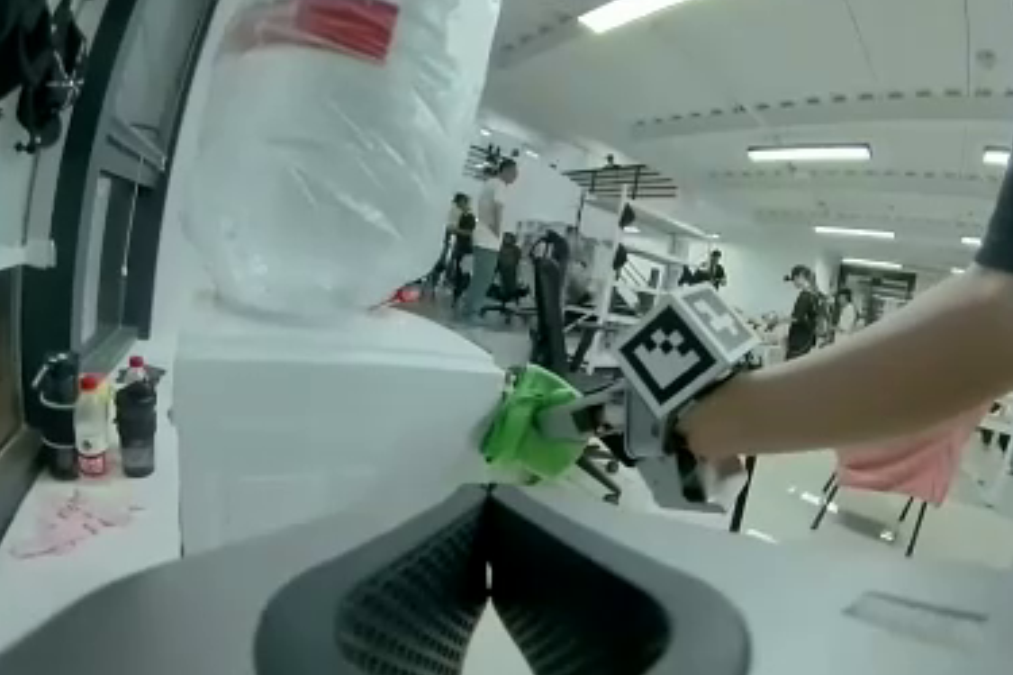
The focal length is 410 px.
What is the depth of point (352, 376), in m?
0.292
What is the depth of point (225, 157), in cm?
26.1
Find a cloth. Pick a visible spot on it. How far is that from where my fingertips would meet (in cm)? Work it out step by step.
Where the fingertips would meet: at (509, 471), depth ≈ 11.0 cm
Cloth: at (517, 446), depth ≈ 37.7 cm
Forward = object depth − fingertip depth = 37.7 − 11.0 = 26.7 cm
Right of the fingertips ≈ 2.7 cm
Down from the fingertips ≈ 10.4 cm
Distance = √(forward² + right² + down²) = √(26.7² + 2.7² + 10.4²) = 28.8 cm
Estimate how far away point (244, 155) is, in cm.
26.2
